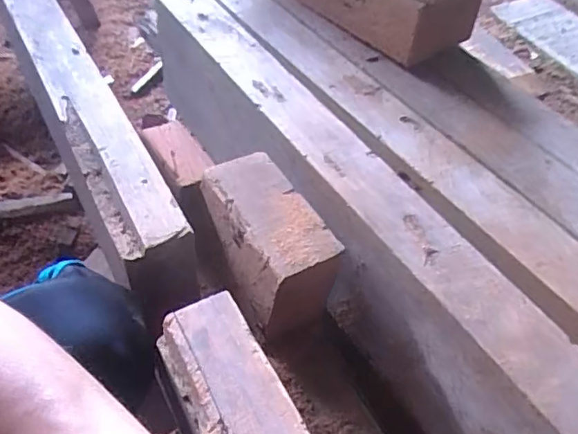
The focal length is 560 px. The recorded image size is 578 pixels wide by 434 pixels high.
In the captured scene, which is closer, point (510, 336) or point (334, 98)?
point (510, 336)

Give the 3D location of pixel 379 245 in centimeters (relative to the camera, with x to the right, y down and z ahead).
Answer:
(6.3, 2.0, 39.5)

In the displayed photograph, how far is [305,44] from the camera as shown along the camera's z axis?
554 millimetres

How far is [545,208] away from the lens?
0.421 m

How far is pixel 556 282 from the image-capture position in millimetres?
374

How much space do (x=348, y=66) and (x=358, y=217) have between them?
187 mm

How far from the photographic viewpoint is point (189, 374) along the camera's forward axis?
311 millimetres

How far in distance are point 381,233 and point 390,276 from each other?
3.2 cm

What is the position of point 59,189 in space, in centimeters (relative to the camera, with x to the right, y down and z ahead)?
(-41.8, -5.0, 98.5)

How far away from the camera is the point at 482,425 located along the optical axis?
0.370m

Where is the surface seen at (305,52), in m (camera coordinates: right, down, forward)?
(0.016, -0.161, 0.546)

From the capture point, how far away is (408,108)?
481 mm

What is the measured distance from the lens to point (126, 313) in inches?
13.61

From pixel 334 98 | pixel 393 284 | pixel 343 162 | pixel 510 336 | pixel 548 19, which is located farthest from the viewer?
pixel 548 19

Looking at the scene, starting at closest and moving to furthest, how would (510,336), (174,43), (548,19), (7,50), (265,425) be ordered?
(265,425) < (510,336) < (174,43) < (548,19) < (7,50)

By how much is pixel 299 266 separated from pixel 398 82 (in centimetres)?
22.1

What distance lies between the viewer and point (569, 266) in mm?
383

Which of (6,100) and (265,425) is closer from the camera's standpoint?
(265,425)

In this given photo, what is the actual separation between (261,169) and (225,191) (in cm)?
3.9

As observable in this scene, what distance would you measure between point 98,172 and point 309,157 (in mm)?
164

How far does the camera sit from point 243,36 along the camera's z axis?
541 millimetres

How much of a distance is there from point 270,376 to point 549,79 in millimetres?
1213

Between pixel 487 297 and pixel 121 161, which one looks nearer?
pixel 487 297
